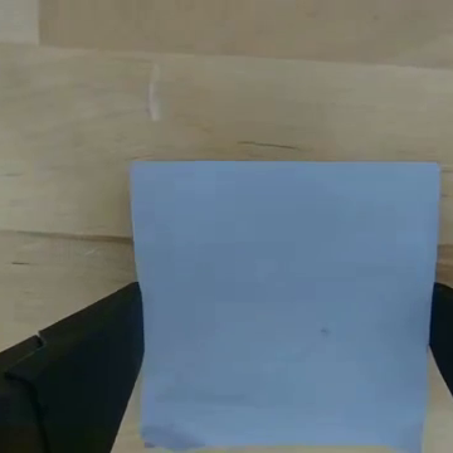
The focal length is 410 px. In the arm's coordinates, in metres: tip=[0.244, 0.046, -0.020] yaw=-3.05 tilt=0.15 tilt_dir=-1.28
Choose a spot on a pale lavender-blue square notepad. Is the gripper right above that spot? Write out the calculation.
Pale lavender-blue square notepad: at (283, 302)
Spot straight below the gripper: (292, 298)
Error right in the picture ≈ -0.003 m
Error up in the picture ≈ 0.001 m
Picture right, in the arm's axes = (cos(yaw), sin(yaw)) = (cos(-3.05), sin(-3.05)) = (-0.996, -0.091)
Picture up, in the arm's axes = (-sin(yaw), cos(yaw)) = (0.091, -0.996)
Move = error right · picture right + error up · picture up = -0.003 · (-0.996, -0.091) + 0.001 · (0.091, -0.996) = (0.003, -0.001) m
Target = tip + move = (0.244, 0.046) + (0.003, -0.001) = (0.247, 0.045) m
Distance to move = √(0.003² + (-0.001)²) = 0.003 m
Lined up (within 0.02 m)? 0.003 < 0.02, so yes
